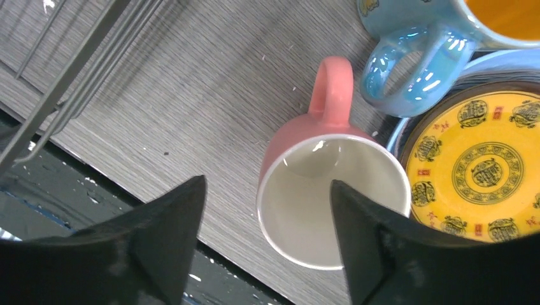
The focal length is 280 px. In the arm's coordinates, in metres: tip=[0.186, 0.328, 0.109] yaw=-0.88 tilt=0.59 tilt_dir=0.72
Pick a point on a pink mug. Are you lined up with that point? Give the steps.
Pink mug: pixel (321, 150)
Going straight down, the gripper lands at: (265, 184)
Offset right in the picture ≈ 0.045 m
Offset up in the picture ≈ -0.009 m, after correcting for the viewing angle (in raw pixels, the point is above the landing spot)
Picture right, in the arm's axes = (cos(yaw), sin(yaw)) = (cos(-0.88), sin(-0.88)) = (0.637, -0.771)
Picture up, in the arm's axes = (-sin(yaw), cos(yaw)) = (0.771, 0.637)
Move = offset right * picture right + offset up * picture up = 0.045 * (0.637, -0.771) + (-0.009) * (0.771, 0.637) = (0.022, -0.040) m
New position = tip + move = (0.186, 0.328) + (0.022, -0.040) = (0.208, 0.288) m
Length of the move = sqrt(0.022^2 + (-0.040)^2) = 0.046 m
Lined up (within 0.02 m)? 0.046 >= 0.02, so no
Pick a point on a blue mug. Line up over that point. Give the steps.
Blue mug: pixel (432, 27)
Going straight down, the gripper lands at: (265, 184)
Offset right in the picture ≈ 0.076 m
Offset up in the picture ≈ 0.079 m
Picture right, in the arm's axes = (cos(yaw), sin(yaw)) = (cos(-0.88), sin(-0.88)) = (0.637, -0.771)
Picture up, in the arm's axes = (-sin(yaw), cos(yaw)) = (0.771, 0.637)
Move = offset right * picture right + offset up * picture up = 0.076 * (0.637, -0.771) + 0.079 * (0.771, 0.637) = (0.109, -0.008) m
New position = tip + move = (0.186, 0.328) + (0.109, -0.008) = (0.295, 0.320) m
Length of the move = sqrt(0.109^2 + (-0.008)^2) = 0.109 m
Lined up already (within 0.02 m)? 0.109 >= 0.02, so no
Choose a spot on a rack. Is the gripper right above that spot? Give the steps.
Rack: pixel (88, 84)
Going straight down, the gripper lands at: (265, 184)
Offset right in the picture ≈ -0.150 m
Offset up in the picture ≈ 0.048 m
Picture right, in the arm's axes = (cos(yaw), sin(yaw)) = (cos(-0.88), sin(-0.88)) = (0.637, -0.771)
Picture up, in the arm's axes = (-sin(yaw), cos(yaw)) = (0.771, 0.637)
Move = offset right * picture right + offset up * picture up = -0.150 * (0.637, -0.771) + 0.048 * (0.771, 0.637) = (-0.059, 0.146) m
New position = tip + move = (0.186, 0.328) + (-0.059, 0.146) = (0.127, 0.474) m
Length of the move = sqrt((-0.059)^2 + 0.146^2) = 0.157 m
Lined up (within 0.02 m)? 0.157 >= 0.02, so no
